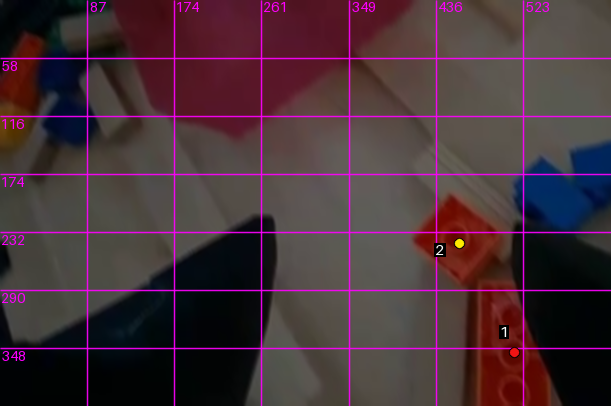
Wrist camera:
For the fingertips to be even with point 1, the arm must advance 4 in.
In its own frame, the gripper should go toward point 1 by 3 in right and 5 in down.
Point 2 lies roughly 6 in from the fingertips.
